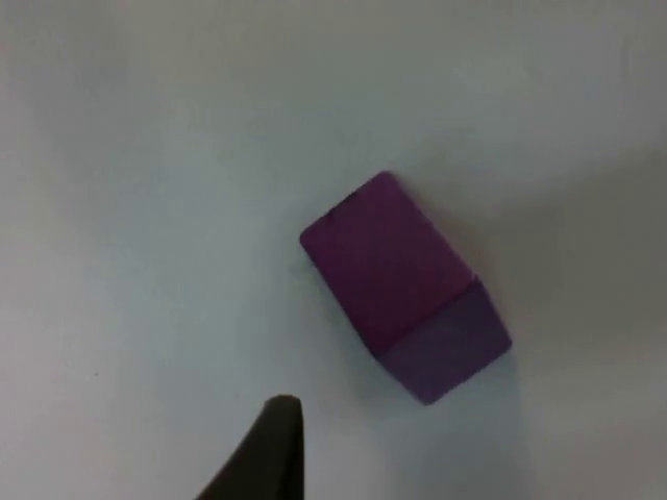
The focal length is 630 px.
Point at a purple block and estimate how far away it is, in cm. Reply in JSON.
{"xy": [397, 278], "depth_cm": 14.9}
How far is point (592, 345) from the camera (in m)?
0.179
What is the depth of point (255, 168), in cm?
16.6
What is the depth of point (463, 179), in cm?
16.9
